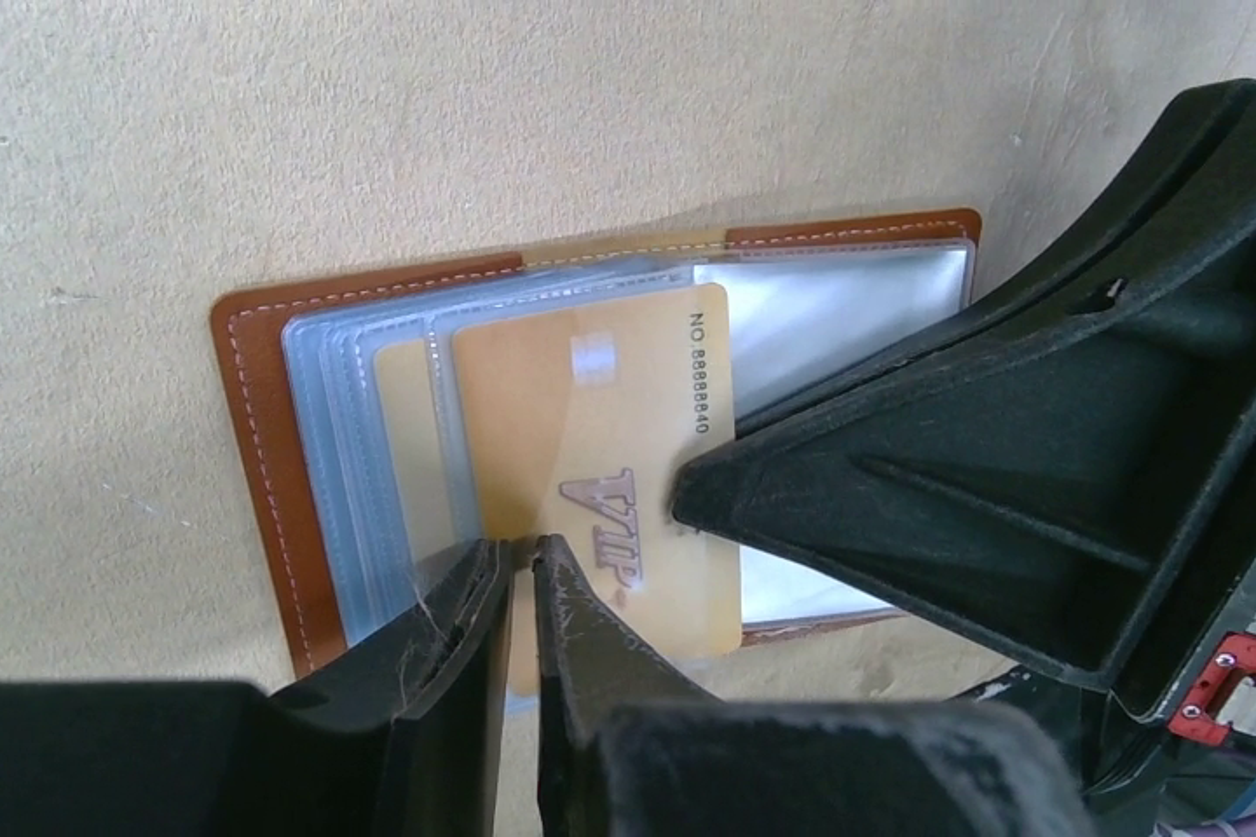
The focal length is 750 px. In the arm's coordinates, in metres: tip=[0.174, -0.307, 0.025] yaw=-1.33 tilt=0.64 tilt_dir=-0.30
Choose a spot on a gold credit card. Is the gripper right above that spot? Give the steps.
Gold credit card: pixel (595, 382)
Going straight down, the gripper lands at: (494, 518)
Offset right in the image: about 0.017 m
Offset up in the image: about 0.033 m
Image right, in the arm's axes = (cos(yaw), sin(yaw)) = (cos(-1.33), sin(-1.33)) = (0.238, -0.971)
Image up, in the arm's axes = (-sin(yaw), cos(yaw)) = (0.971, 0.238)
Move = offset right * image right + offset up * image up = 0.017 * (0.238, -0.971) + 0.033 * (0.971, 0.238) = (0.036, -0.009) m
New position = tip + move = (0.174, -0.307) + (0.036, -0.009) = (0.210, -0.316) m
Length of the move = sqrt(0.036^2 + (-0.009)^2) = 0.037 m
Lined up (within 0.02 m)? 0.037 >= 0.02, so no
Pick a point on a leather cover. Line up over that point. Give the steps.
Leather cover: pixel (252, 314)
Going straight down, the gripper lands at: (494, 518)
Offset right in the image: about -0.045 m
Offset up in the image: about 0.047 m
Image right, in the arm's axes = (cos(yaw), sin(yaw)) = (cos(-1.33), sin(-1.33)) = (0.238, -0.971)
Image up, in the arm's axes = (-sin(yaw), cos(yaw)) = (0.971, 0.238)
Move = offset right * image right + offset up * image up = -0.045 * (0.238, -0.971) + 0.047 * (0.971, 0.238) = (0.035, 0.055) m
New position = tip + move = (0.174, -0.307) + (0.035, 0.055) = (0.209, -0.252) m
Length of the move = sqrt(0.035^2 + 0.055^2) = 0.065 m
Already lined up (within 0.02 m)? 0.065 >= 0.02, so no
